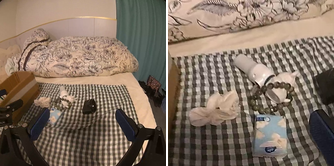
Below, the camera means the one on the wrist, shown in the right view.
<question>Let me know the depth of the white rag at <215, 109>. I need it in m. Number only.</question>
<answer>0.302</answer>
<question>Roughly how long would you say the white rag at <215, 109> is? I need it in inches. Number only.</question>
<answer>3.6</answer>
